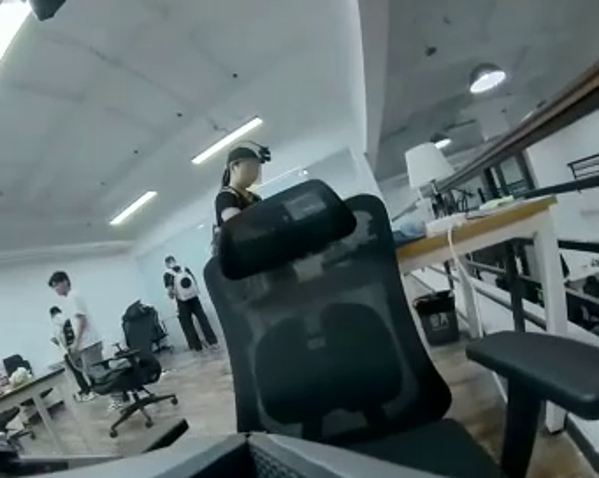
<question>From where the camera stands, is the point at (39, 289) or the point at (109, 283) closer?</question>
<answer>the point at (39, 289)</answer>
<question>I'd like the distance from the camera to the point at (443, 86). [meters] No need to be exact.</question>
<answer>4.6 m</answer>
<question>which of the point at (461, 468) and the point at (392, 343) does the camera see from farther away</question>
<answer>the point at (392, 343)</answer>
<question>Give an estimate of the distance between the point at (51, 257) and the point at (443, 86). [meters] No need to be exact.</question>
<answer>7.8 m</answer>
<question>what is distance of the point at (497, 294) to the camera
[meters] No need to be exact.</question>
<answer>1.4 m</answer>
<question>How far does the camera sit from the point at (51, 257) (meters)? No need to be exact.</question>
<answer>3.6 m</answer>
